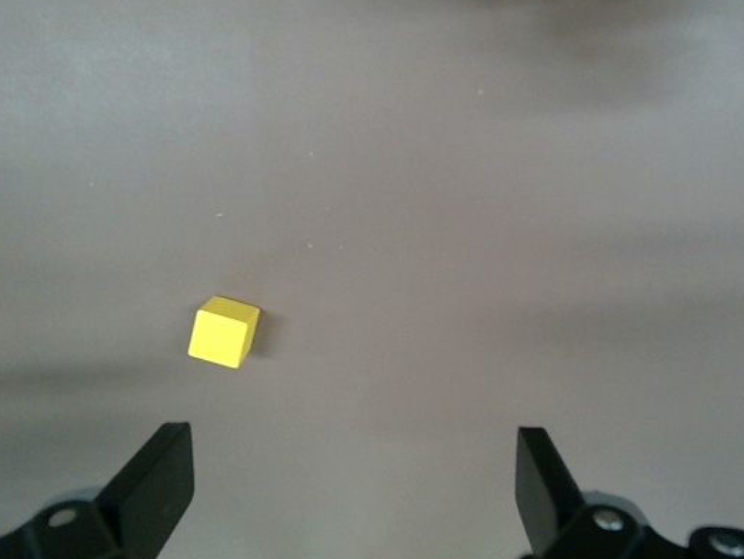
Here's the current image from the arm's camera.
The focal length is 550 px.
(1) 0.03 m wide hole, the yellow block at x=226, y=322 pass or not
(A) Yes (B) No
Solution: (B)
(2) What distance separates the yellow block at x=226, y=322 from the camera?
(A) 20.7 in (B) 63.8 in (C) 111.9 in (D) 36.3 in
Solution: (A)
